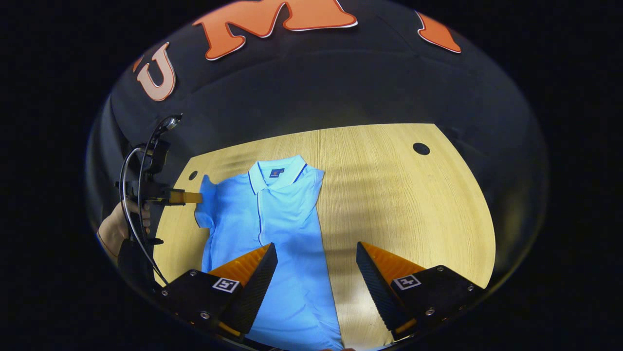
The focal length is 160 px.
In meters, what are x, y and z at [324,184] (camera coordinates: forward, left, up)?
(0.368, -0.029, -0.012)

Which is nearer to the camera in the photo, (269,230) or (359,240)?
(359,240)

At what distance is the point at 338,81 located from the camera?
1.037 feet

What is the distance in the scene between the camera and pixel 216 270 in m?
0.079

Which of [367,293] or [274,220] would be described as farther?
[274,220]

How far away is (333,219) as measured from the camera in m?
0.305

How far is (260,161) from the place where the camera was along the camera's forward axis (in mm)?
456

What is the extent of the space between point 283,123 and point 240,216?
350 millimetres

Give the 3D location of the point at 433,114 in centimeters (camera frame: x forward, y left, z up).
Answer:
(38.3, -42.9, 26.0)

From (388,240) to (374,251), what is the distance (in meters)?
0.170

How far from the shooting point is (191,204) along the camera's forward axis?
0.414 meters

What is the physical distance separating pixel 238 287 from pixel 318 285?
219 mm

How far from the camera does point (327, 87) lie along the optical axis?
1.119 ft

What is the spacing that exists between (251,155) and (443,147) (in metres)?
0.645

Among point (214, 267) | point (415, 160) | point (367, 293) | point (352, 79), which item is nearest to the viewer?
point (367, 293)

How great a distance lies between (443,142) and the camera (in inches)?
14.64

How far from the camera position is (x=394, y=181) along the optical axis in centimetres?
33.0

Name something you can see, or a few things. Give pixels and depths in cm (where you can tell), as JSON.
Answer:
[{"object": "handheld device trailing black cables", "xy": [128, 204]}, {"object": "black cloth wall", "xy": [311, 92], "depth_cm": 35.9}]
